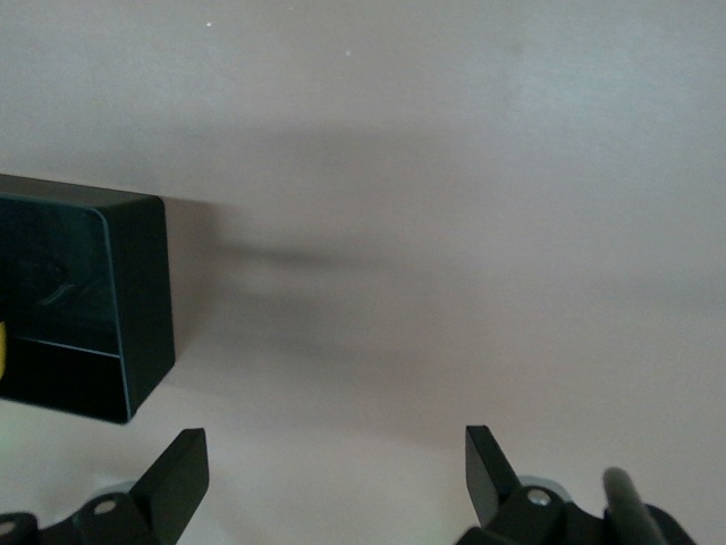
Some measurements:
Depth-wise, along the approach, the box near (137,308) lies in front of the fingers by 28.4cm.
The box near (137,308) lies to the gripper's left.
